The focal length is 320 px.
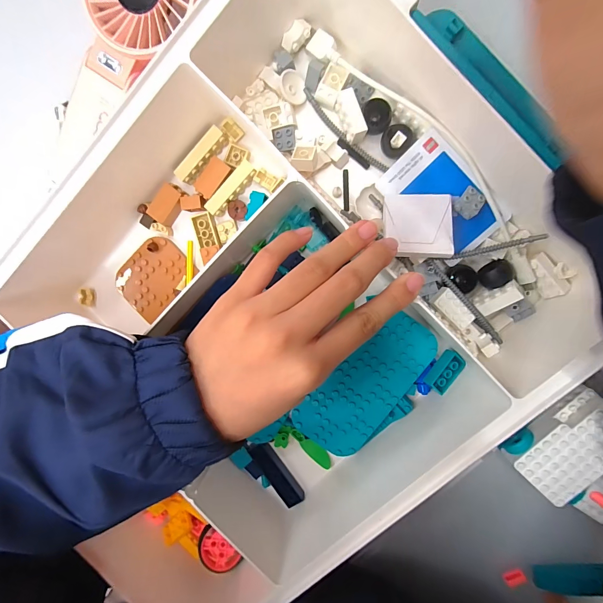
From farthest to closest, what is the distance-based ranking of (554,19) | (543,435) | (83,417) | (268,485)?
(268,485)
(543,435)
(83,417)
(554,19)

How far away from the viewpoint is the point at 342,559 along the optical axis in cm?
21.5

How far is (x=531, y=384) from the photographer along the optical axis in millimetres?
196

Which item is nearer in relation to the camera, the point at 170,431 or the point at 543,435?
the point at 170,431

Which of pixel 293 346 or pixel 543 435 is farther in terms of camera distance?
pixel 543 435

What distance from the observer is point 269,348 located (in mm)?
155

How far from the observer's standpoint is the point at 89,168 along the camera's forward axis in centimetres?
20.1

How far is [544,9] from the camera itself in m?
0.117

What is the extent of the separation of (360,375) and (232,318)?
0.429 ft

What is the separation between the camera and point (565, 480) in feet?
0.770

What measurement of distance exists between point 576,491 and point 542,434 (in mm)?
48

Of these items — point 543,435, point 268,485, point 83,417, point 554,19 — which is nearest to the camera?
point 554,19

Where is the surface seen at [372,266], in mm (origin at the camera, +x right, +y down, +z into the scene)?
(38, -19, 173)

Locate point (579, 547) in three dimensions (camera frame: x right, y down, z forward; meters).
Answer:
(0.228, 0.201, 0.265)

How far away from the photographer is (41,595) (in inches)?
8.10

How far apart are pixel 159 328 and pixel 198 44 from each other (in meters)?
0.171

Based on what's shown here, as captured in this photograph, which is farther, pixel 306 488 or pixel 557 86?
pixel 306 488

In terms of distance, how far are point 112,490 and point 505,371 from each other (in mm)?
245

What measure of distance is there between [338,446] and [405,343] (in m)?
0.101

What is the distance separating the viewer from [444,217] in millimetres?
221

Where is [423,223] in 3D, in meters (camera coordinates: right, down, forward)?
(0.083, -0.053, 0.222)

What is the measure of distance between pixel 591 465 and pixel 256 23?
0.381 m

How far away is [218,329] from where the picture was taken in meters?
0.167
